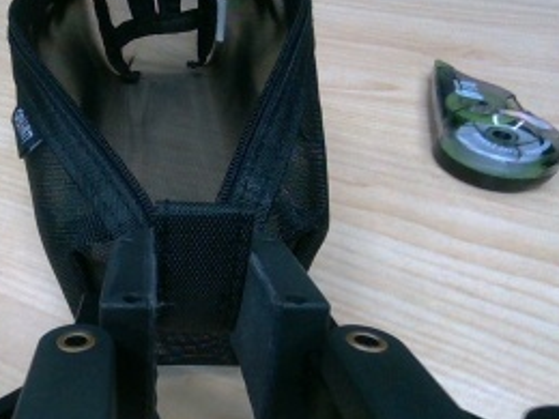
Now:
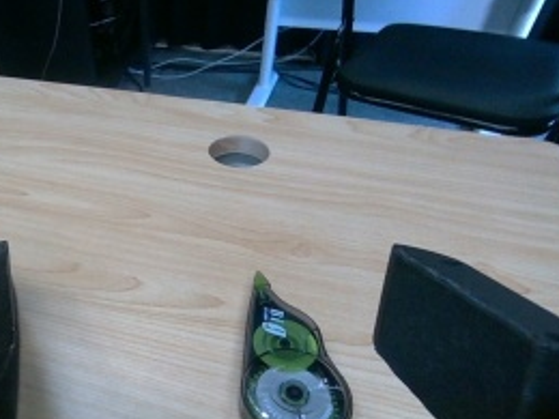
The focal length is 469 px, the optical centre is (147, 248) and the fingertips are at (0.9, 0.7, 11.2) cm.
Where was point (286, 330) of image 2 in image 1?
[482, 95]
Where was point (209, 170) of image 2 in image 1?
out of view
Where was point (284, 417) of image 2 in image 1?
[499, 147]
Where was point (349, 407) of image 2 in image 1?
out of view
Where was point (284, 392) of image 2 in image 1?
[491, 134]
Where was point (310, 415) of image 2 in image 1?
[525, 146]
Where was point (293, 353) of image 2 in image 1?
[493, 110]
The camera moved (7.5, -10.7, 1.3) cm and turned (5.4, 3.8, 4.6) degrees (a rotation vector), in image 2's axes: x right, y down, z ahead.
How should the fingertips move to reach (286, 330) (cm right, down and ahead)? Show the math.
Same point in image 1: (482, 95)
Lens distortion: small
Without the rotation = (482, 95) rotated by (-5.4, -3.8, -4.6) degrees = (418, 125)
Disparity in y = 125 - 330 = -205 px
Pixels from centre = 125 - 248 = -123 px
Depth = (focal length · move down - pixels from centre · move ahead) / disparity = (469 · (-10.7) - (-123) · 1.3) / (-205) = (-5018.3 - (-159.9)) / (-205) = -4858.4 / (-205) = 23.7 cm
Right of the camera = (x - centre x) · depth / focal length = (286 - 147) · 23.7 / 469 = 7.0 cm
Down from the camera = (y - centre y) · depth / focal length = (330 - 248) · 23.7 / 469 = 4.1 cm
From the fingertips = (right, down, depth) - fingertips = (7.0, 4.1, 23.7) - (0.9, 0.7, 11.2) = (6.1, 3.4, 12.5) cm
If I closed now, would that point be between the fingertips? no
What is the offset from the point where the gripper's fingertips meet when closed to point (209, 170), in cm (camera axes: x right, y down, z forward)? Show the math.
Same point in image 1: out of view, so can't triangulate
Depth by eye ≈ 36.9 cm
Right of the camera = (x - centre x) · depth / focal length = (209 - 147) · 36.9 / 469 = 4.9 cm
Down from the camera = (y - centre y) · depth / focal length = (170 - 248) · 36.9 / 469 = -6.1 cm
From the fingertips = (right, down, depth) - fingertips = (4.9, -6.1, 36.9) - (0.9, 0.7, 11.2) = (4.0, -6.8, 25.7) cm
If I closed now, would that point be between the fingertips? no
